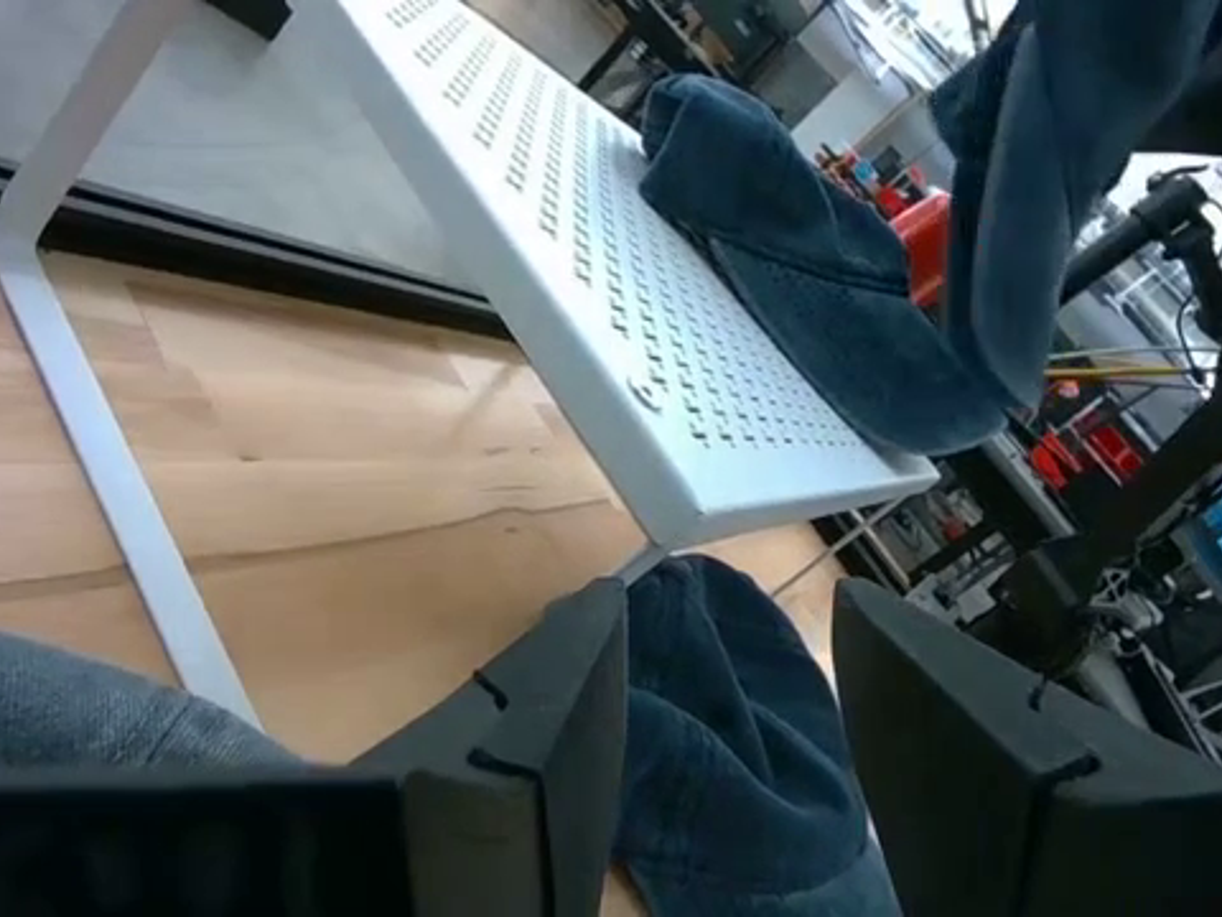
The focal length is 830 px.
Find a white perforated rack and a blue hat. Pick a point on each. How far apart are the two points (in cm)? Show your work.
White perforated rack: pixel (729, 454), depth ~ 18.5 cm
Blue hat: pixel (800, 245), depth ~ 32.4 cm
Gap in the image plane ~ 9.3 cm
Depth gap = 32.4 - 18.5 = 13.9 cm
Total distance = sqrt(gap in the image plane**2 + depth gap**2) = sqrt(9.3**2 + 13.9**2) = 16.7 cm
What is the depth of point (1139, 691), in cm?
107.0
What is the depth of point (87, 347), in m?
0.27
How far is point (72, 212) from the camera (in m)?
0.29
